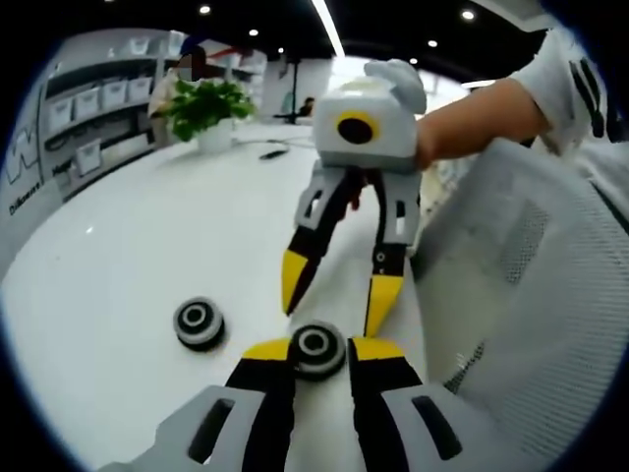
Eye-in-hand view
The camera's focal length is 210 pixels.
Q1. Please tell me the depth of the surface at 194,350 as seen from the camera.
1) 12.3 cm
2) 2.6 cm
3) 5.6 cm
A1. 1)

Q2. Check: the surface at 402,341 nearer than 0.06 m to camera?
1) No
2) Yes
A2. 1)

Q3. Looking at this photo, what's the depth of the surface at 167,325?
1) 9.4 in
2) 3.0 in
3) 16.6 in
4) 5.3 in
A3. 4)

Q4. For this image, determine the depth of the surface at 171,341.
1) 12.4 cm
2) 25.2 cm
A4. 1)

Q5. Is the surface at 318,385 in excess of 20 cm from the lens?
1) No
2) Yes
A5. 1)

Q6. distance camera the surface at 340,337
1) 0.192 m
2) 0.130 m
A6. 2)

